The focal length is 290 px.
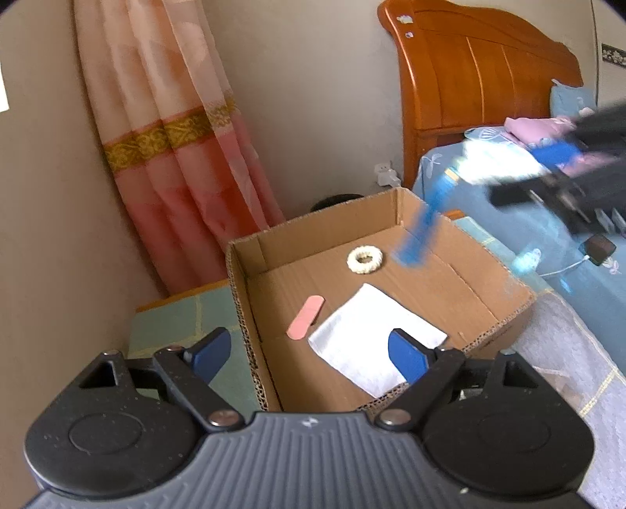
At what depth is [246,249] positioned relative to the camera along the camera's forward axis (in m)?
0.355

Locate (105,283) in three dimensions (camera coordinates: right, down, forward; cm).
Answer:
(-31.7, 3.1, 37.2)

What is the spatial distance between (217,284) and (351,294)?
0.193m

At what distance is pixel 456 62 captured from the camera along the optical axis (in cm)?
80.2

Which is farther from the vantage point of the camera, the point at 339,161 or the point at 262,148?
the point at 339,161

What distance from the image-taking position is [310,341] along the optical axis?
0.886ft

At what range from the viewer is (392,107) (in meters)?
1.006

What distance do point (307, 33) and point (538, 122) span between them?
86.9 centimetres

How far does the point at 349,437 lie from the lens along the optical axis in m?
0.054

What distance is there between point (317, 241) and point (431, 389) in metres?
0.326

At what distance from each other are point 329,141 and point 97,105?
806 millimetres

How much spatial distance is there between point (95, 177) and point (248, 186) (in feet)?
1.144

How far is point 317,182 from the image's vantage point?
1.099 meters

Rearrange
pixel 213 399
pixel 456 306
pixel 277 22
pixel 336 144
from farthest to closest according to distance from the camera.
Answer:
pixel 336 144 → pixel 277 22 → pixel 456 306 → pixel 213 399

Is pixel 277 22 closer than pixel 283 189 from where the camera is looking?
Yes

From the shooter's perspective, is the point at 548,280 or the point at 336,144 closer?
the point at 548,280

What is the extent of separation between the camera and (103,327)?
32.4 centimetres

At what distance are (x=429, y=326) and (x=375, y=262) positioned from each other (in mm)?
109

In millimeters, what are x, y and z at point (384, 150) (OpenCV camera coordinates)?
(306, -465, 1110)

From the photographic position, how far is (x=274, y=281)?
369 millimetres

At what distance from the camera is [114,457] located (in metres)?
0.038

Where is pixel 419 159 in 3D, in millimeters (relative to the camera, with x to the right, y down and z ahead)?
(409, -386, 982)

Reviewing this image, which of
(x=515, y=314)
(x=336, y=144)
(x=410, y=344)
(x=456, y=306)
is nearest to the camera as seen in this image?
(x=410, y=344)
